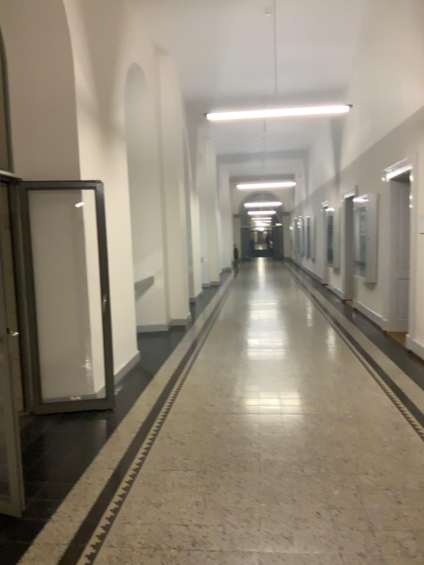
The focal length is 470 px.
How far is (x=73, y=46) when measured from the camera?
437 centimetres

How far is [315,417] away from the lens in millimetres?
3967

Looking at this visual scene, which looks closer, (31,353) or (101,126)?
(31,353)

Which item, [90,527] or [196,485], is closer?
[90,527]

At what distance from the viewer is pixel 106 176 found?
4.87m

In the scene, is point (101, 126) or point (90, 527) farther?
point (101, 126)

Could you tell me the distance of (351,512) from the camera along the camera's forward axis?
2625 mm

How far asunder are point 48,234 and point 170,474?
2438 millimetres

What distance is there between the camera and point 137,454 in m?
3.40

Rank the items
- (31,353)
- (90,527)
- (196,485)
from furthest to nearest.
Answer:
(31,353) > (196,485) > (90,527)

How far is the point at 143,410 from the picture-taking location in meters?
4.16

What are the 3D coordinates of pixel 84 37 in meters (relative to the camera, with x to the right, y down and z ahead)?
(-1.21, -2.28, 4.47)

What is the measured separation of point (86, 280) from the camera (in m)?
4.38

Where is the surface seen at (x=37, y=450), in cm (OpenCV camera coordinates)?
(-129, 130, 350)

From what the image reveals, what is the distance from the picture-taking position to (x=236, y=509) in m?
2.69

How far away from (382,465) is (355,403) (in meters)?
1.11

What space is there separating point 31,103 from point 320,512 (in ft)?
13.0

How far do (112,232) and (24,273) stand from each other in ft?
3.60

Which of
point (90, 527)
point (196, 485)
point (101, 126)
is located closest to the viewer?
point (90, 527)

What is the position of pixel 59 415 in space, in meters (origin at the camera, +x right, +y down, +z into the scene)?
(-1.34, 1.23, 4.16)

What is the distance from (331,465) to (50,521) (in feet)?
5.85

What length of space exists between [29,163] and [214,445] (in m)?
2.93

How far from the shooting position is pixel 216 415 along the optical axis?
4.09 meters
